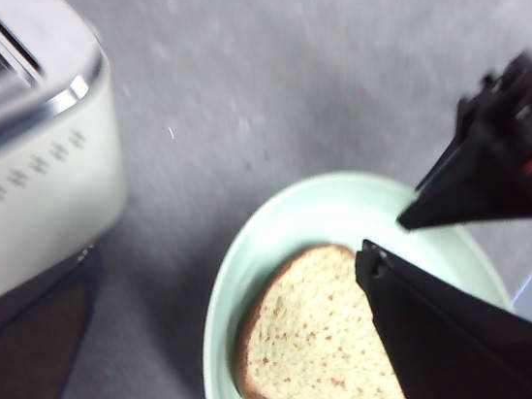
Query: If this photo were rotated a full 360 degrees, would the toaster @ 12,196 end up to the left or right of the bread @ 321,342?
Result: Left
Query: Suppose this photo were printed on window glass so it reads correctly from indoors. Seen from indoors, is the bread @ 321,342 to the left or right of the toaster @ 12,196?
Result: Right
